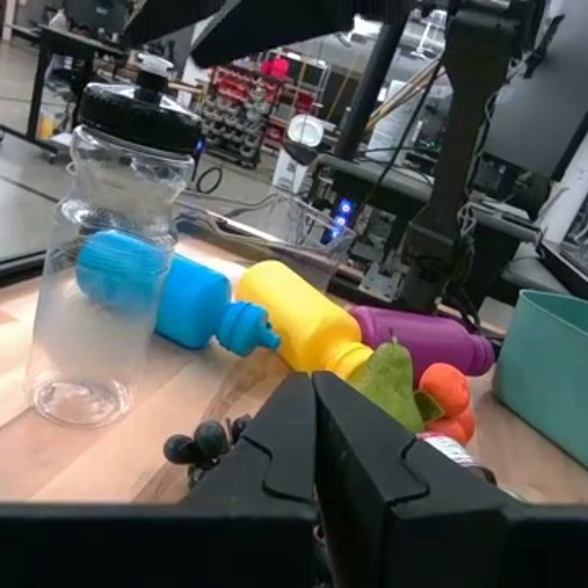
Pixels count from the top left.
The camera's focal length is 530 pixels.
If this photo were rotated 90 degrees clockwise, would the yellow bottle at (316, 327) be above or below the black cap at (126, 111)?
below
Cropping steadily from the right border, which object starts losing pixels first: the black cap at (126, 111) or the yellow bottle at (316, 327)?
the yellow bottle
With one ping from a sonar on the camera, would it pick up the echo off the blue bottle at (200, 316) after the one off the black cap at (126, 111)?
yes
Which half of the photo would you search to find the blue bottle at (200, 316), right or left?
left
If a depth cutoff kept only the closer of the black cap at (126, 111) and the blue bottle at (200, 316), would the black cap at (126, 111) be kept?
yes
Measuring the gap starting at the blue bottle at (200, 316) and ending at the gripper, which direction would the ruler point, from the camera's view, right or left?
right
